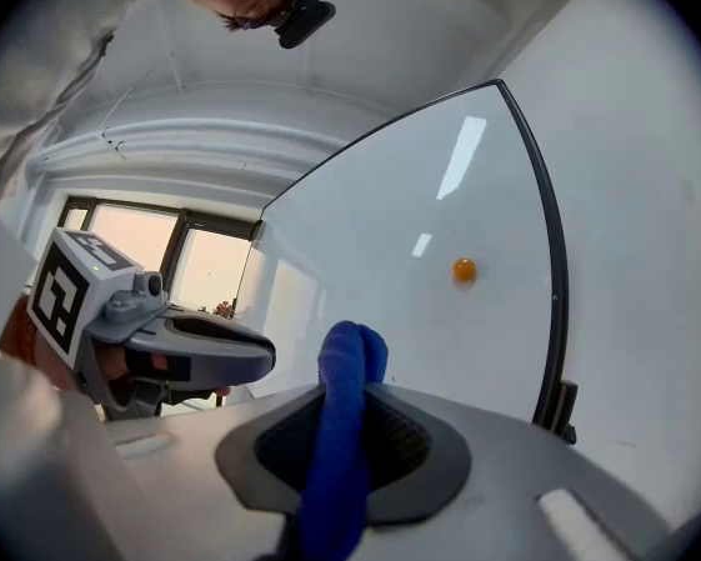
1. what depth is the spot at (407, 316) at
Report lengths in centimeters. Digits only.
27.7
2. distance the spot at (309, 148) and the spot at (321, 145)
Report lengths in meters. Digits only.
0.077
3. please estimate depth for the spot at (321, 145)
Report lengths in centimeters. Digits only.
90.2
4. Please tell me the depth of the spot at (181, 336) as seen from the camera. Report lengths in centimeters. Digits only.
10.6
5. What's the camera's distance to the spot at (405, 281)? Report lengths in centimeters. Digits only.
29.7
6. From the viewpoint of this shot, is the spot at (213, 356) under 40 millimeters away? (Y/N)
N
